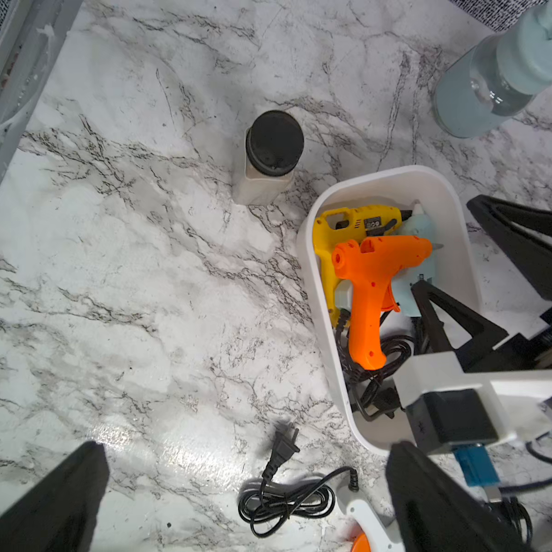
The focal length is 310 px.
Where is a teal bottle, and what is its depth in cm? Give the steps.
Location: (527, 58)
Opposite edges: (490, 36), (533, 97)
Span in the image = √((533 - 490)² + (97 - 36)²) = 75 px
Actual span ≈ 6.8 cm
Depth = focal length · actual span / span in the image = 310 · 6.8 / 75 = 28.1 cm
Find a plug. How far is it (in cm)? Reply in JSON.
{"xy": [285, 447], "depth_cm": 32.0}
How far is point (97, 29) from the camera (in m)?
0.305
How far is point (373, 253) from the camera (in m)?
0.270
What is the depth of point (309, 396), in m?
0.340
